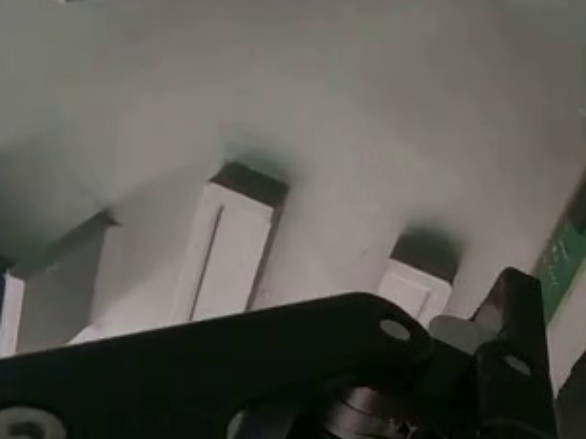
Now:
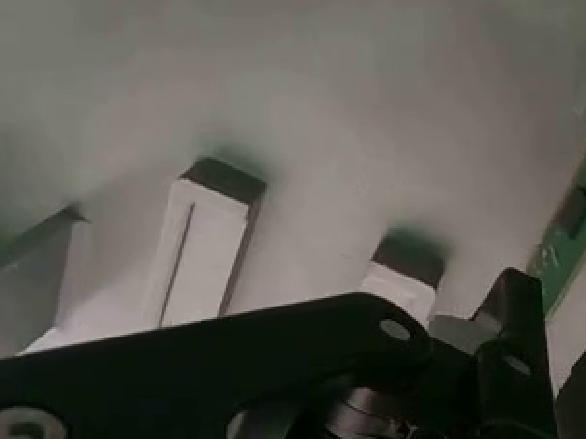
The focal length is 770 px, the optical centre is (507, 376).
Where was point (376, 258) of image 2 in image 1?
[393, 255]
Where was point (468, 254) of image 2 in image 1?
[482, 250]
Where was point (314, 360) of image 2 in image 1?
on the gripper
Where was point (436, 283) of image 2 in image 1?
[451, 278]
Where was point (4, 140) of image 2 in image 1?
[42, 149]
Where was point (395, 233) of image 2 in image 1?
[412, 231]
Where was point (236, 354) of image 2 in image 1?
on the gripper
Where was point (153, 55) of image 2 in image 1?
[182, 66]
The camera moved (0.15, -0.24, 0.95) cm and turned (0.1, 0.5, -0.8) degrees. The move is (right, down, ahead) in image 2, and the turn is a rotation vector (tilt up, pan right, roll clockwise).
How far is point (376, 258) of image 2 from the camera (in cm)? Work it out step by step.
Same point in image 1: (393, 255)
Lens distortion: small
Without the rotation = (393, 255) rotated by (-0.1, -0.5, 0.8) degrees = (388, 255)
Parallax in x = 388 − 376 = 12 px
Pixels from centre = 388 − 507 = -119 px
Depth = (focal length × move right − pixels from centre × move ahead) / parallax = (770 × 0.15 − (-119) × 0.95) / 12 = (115.5 − (-113.05)) / 12 = 228.55 / 12 = 19.0 cm
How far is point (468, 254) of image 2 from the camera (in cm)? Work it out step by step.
Same point in image 1: (482, 250)
Lens distortion: small
Without the rotation = (482, 250) rotated by (-0.1, -0.5, 0.8) degrees = (477, 251)
Parallax in x = 477 − 468 = 9 px, too small to triangulate
Estimated depth ≈ 19.0 cm
